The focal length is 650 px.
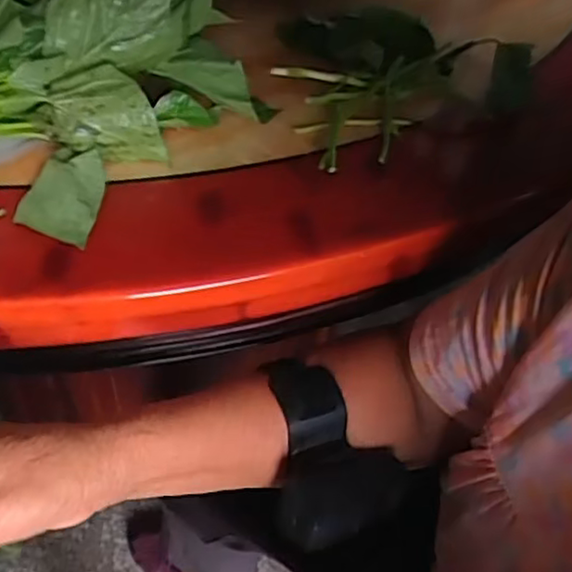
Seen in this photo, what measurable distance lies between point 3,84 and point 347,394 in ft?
0.862

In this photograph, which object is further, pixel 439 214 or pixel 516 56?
pixel 516 56

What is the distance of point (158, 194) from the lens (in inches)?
15.02

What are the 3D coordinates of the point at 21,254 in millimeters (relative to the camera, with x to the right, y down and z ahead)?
(-139, -17, 338)

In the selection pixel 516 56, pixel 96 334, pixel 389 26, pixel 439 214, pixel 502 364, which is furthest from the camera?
pixel 389 26

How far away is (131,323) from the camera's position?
34.1 centimetres

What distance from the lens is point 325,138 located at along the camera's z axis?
420 mm

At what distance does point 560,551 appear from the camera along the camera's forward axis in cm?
28.3

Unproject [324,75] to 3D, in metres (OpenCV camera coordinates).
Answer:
(0.027, -0.144, 0.439)

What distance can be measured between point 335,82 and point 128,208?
172 millimetres

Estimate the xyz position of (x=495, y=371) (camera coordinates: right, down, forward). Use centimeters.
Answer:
(10.0, 4.1, 31.2)

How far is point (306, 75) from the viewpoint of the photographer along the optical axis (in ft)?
1.433

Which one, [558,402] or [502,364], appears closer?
[558,402]

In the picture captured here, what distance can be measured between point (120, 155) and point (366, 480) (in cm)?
23.5

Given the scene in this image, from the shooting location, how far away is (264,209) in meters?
0.377

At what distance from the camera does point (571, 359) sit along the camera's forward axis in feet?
0.883

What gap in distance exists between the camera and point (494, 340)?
31.0cm

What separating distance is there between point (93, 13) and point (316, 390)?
0.248m

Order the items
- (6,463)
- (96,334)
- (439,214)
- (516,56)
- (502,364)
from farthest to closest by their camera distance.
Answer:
(516,56) → (439,214) → (96,334) → (502,364) → (6,463)

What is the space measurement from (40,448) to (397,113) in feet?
1.000

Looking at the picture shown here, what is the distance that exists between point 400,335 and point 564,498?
13.4 cm

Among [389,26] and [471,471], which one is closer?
[471,471]

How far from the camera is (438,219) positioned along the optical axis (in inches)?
14.71
